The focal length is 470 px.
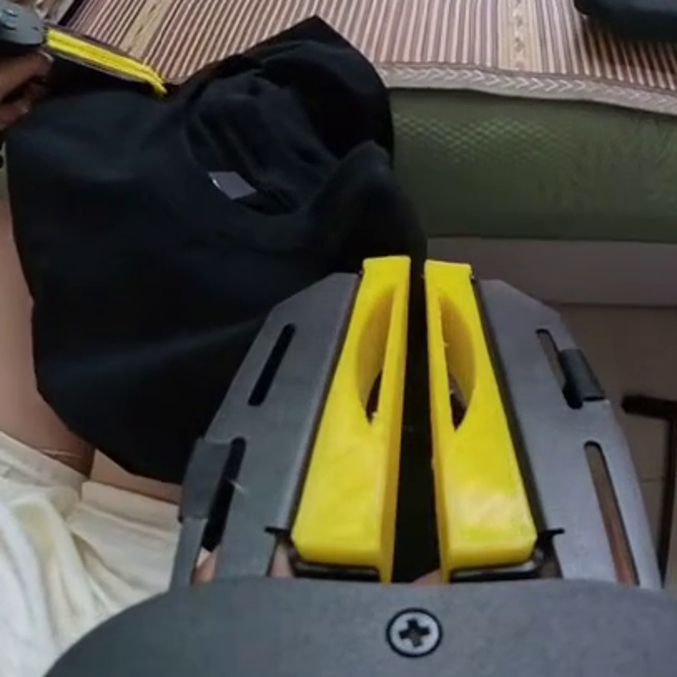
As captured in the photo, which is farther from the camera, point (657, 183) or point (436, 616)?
point (657, 183)

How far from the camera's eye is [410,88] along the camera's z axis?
40.3cm

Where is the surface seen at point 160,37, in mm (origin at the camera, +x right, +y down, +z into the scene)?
(-241, -362, 491)

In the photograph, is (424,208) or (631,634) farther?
(424,208)

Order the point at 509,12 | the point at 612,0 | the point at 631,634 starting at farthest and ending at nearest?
the point at 509,12 > the point at 612,0 > the point at 631,634

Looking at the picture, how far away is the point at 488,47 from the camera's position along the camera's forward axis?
0.40m

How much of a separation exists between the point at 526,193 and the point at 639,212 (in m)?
0.13

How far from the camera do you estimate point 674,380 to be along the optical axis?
2.537 feet

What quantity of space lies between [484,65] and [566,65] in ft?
0.28

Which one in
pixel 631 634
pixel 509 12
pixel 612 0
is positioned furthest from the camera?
pixel 509 12

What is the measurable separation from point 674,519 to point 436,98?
85.8cm

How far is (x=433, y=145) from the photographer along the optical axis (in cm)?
42.0

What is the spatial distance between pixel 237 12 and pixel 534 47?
358mm

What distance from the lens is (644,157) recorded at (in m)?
0.36

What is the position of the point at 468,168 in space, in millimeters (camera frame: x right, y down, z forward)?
(125, -168, 425)

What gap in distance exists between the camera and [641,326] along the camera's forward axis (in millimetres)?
815

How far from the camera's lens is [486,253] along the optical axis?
0.59m

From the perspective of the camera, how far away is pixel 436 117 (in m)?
0.41

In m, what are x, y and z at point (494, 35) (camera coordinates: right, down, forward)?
(0.154, -0.316, 0.399)

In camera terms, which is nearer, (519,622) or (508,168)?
(519,622)

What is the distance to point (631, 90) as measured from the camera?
0.35 metres

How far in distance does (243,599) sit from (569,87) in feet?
1.54

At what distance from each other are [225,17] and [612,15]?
1.474 feet
